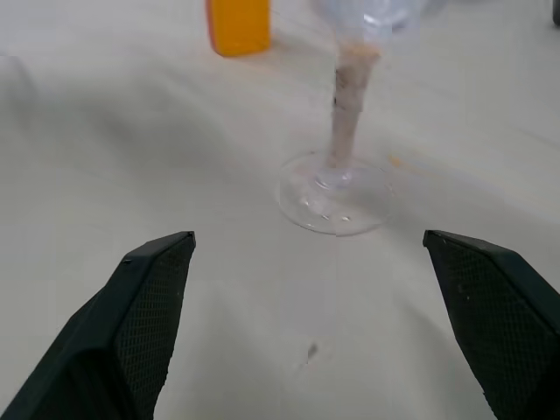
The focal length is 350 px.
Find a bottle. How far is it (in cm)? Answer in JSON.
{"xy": [238, 22], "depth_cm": 29.4}
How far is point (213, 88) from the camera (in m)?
0.264
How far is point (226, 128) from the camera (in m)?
0.226
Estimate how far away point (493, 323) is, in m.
0.071
